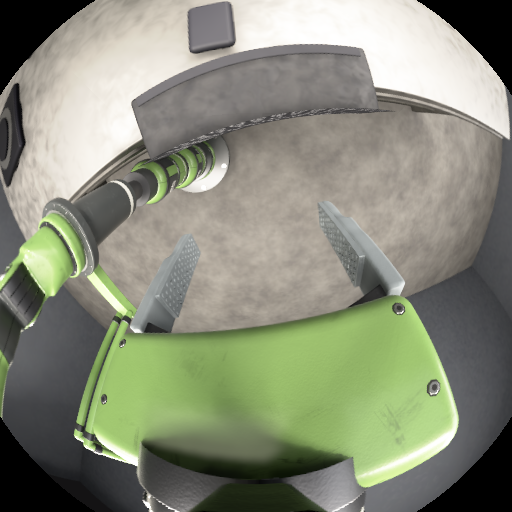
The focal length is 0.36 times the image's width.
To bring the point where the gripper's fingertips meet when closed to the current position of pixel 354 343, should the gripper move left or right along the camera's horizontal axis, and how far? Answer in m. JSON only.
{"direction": "right", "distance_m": 0.025}

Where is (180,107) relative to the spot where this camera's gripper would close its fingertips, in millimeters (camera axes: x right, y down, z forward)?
(-141, -258, 97)

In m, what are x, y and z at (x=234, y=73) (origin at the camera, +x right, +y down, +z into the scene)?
(-0.038, -0.327, 0.207)

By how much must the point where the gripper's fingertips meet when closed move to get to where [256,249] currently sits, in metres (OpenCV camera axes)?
(0.005, -0.027, 1.219)

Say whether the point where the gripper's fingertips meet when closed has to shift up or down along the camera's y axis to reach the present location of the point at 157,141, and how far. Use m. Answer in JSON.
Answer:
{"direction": "up", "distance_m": 0.208}

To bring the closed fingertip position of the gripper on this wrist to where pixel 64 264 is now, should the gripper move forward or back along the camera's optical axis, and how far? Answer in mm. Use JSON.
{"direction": "forward", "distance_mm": 30}

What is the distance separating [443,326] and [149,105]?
298.8 centimetres

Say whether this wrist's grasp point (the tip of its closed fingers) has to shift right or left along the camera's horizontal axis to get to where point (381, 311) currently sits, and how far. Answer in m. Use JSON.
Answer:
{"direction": "right", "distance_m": 0.035}

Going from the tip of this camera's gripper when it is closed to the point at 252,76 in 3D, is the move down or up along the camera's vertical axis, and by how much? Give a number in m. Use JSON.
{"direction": "up", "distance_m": 0.298}

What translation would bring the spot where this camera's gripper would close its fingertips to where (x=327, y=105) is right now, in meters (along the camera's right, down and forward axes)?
(0.135, -0.261, 0.097)

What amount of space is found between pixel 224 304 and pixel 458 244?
307.0 cm

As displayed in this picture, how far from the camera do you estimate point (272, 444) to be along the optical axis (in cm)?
2.2

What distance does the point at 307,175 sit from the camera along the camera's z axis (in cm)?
102.7

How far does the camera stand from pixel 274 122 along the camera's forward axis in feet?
2.74

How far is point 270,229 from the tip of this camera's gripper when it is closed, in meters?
1.13

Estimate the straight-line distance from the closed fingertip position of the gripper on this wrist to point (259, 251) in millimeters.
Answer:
1230

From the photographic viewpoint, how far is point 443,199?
1009 mm

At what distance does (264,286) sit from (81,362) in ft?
10.79

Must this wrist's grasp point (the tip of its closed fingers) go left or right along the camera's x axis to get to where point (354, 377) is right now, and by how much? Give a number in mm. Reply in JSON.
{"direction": "right", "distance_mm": 23}

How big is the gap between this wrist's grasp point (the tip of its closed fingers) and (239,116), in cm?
26.1
